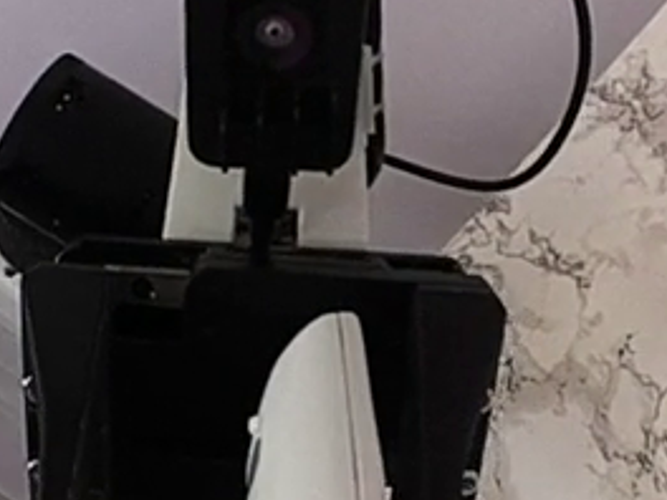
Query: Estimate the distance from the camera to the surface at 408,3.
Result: 27.3 inches
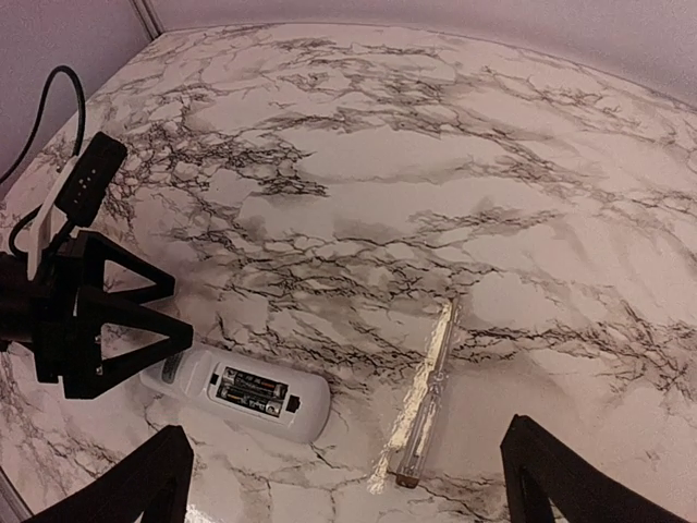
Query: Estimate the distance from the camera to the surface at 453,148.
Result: 12.7 inches
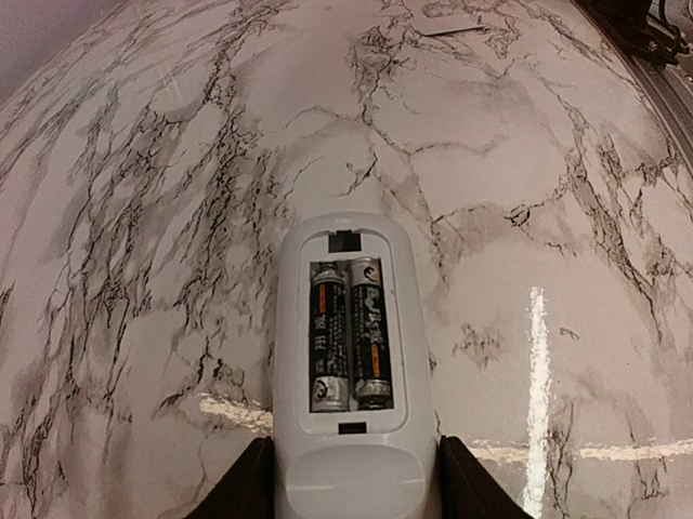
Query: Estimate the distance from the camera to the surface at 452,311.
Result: 4.8 inches
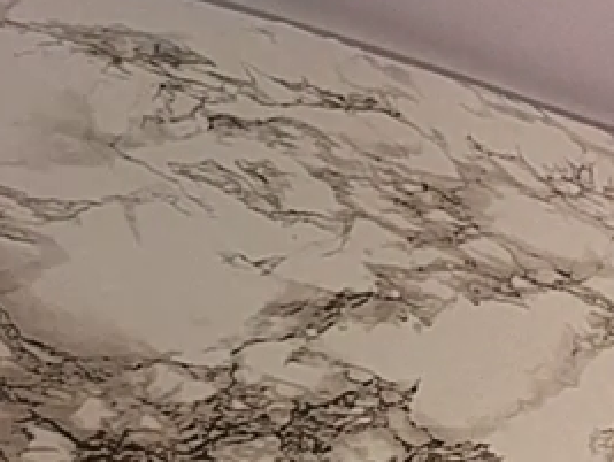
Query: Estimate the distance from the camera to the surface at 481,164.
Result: 21.5 inches
